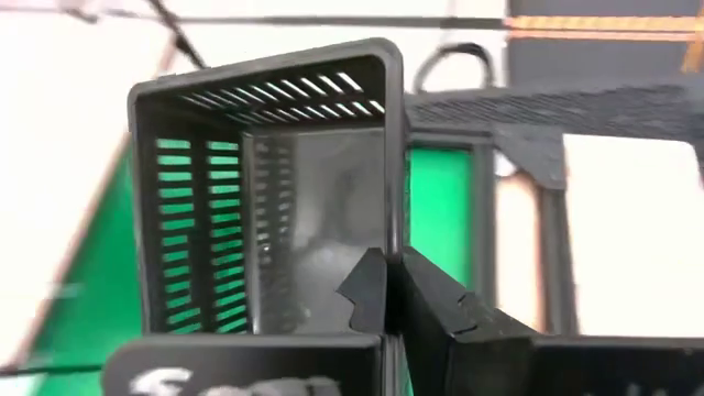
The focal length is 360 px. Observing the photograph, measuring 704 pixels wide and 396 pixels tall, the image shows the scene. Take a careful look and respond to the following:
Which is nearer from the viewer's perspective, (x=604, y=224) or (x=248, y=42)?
(x=604, y=224)

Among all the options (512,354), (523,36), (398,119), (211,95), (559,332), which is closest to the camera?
(512,354)

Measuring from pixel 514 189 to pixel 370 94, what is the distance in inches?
7.84

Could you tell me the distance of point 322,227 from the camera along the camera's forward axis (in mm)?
172

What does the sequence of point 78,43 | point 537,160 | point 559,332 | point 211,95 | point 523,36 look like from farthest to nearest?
point 78,43 > point 523,36 > point 537,160 > point 559,332 > point 211,95

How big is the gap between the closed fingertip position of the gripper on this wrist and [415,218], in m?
0.192

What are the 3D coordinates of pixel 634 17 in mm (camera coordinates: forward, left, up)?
(337, -270, 176)

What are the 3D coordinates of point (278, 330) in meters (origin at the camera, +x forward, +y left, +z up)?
(0.183, 0.039, -0.068)

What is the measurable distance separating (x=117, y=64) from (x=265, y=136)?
0.356 metres

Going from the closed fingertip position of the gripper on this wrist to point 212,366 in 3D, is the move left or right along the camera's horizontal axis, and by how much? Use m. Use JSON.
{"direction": "left", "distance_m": 0.025}

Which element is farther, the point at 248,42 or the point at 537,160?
the point at 248,42

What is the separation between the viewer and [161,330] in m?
0.146

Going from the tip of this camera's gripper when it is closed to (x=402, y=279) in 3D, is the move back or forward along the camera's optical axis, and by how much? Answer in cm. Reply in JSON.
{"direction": "back", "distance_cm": 2.2}

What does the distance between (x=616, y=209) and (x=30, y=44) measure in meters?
0.671

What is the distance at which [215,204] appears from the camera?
17.3 centimetres

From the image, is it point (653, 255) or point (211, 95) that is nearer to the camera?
point (211, 95)

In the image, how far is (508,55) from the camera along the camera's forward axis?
342 millimetres

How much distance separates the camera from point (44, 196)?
13.94 inches

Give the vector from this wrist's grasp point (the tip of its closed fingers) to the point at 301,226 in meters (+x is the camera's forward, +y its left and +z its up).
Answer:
(0.068, 0.036, 0.005)

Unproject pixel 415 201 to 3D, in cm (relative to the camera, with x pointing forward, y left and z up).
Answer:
(30.1, -5.2, -0.2)

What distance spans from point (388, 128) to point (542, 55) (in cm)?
31.7

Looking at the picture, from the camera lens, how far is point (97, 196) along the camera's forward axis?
0.347 meters

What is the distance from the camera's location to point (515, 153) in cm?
28.7

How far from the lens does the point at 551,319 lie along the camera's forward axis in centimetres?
24.1

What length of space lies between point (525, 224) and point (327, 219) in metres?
0.175

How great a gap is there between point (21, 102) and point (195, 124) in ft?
1.338

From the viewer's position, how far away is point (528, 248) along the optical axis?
26.4 centimetres
